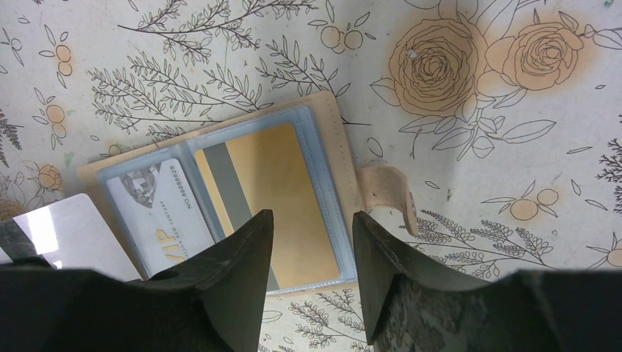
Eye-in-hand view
Give the horizontal offset in the image from the fingertips to the white credit card located at (154, 199).
8.8 centimetres to the left
How much more forward travel do the fingers need to be level with the white credit card located at (154, 199)?
2.2 centimetres
